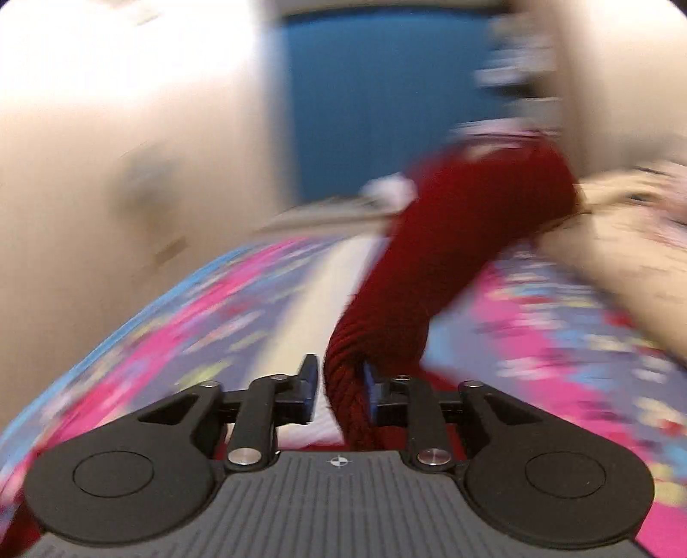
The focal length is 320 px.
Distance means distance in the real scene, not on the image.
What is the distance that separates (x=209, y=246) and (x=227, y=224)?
0.651 ft

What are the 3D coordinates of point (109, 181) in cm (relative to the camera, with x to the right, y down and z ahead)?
(-131.7, -60.2, 142.0)

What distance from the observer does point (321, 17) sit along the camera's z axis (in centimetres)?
189.3

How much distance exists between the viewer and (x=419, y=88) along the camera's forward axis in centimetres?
204.0

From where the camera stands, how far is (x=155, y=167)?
1.487 meters

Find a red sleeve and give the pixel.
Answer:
[451,222]

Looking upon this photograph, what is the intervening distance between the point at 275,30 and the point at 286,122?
2.826 ft

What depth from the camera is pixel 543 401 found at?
1.120 feet

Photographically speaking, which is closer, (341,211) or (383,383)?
(383,383)

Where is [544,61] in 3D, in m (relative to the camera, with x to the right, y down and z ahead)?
(1.280, -1.414, 1.330)

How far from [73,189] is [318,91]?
1.851m

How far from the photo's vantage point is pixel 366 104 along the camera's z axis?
214.2 cm

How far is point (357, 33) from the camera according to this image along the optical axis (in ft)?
6.325

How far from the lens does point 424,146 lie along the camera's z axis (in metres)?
2.190

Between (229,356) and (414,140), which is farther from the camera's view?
(414,140)

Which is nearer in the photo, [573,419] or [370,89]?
[573,419]

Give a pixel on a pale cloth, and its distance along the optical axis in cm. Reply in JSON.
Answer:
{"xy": [601, 258], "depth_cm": 56.0}

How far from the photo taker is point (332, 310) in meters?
0.694

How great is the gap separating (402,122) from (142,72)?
193.7cm
